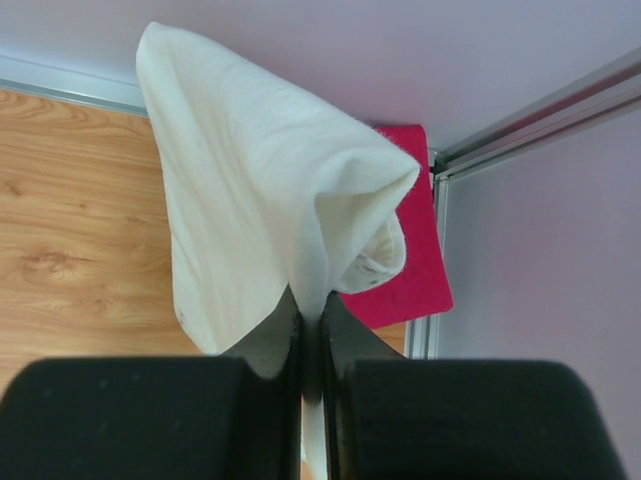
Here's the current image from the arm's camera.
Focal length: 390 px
- deeper of the spot at pixel x=314, y=171 and the spot at pixel x=389, y=301: spot at pixel x=389, y=301
- depth of the spot at pixel x=424, y=146 (centimetres): 42.5
- the spot at pixel x=542, y=126 camera range (centimetres): 34.8
